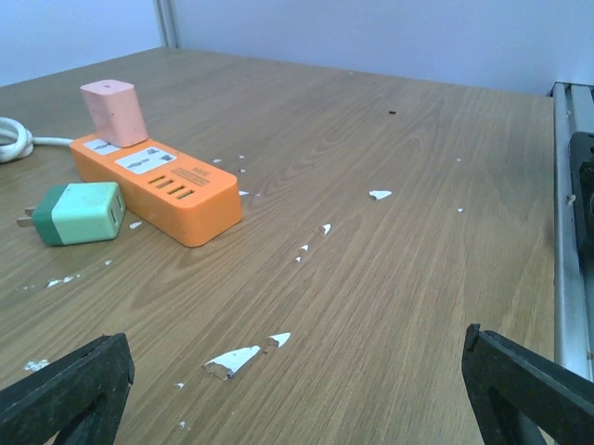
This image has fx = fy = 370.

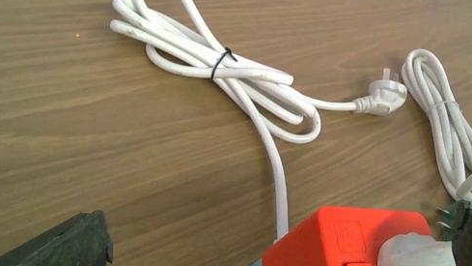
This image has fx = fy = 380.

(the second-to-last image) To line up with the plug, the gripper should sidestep left.
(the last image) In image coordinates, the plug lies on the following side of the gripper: right.
